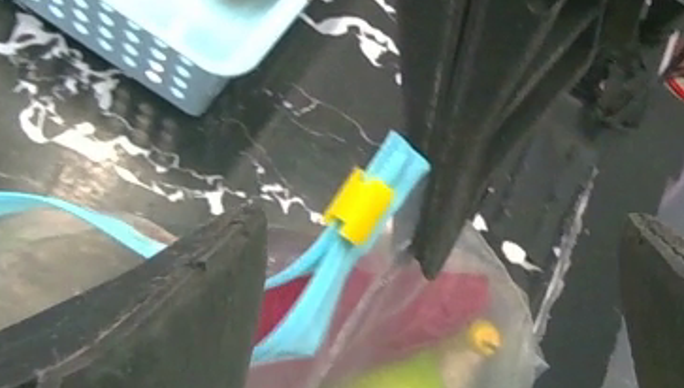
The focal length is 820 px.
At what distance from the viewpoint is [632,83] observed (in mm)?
564

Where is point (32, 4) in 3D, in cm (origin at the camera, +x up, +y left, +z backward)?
(10.1, 16.2, -45.0)

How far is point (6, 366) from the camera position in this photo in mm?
83

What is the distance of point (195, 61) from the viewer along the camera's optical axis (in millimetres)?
390

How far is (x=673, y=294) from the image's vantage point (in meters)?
0.112

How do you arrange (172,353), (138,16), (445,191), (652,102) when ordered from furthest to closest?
(652,102), (138,16), (445,191), (172,353)

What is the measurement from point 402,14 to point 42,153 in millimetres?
315

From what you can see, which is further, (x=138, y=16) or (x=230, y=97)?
(x=230, y=97)

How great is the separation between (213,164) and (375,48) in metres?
0.131

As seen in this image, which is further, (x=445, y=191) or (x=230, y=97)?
(x=230, y=97)

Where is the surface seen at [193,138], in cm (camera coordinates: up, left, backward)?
(3.2, 8.1, -46.8)

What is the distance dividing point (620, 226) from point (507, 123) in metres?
0.359

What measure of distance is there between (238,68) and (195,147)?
8.7 centimetres

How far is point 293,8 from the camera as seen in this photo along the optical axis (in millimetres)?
412

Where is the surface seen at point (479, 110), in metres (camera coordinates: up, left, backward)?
(0.019, -0.031, -0.178)

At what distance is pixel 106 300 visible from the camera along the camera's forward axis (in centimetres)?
10.4

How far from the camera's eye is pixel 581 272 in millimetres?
516

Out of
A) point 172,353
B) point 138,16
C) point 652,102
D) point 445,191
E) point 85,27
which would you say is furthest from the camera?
point 652,102

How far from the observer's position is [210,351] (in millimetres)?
121

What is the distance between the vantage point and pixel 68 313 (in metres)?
0.100

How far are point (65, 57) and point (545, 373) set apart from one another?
32.9cm

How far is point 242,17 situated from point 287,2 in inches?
3.33
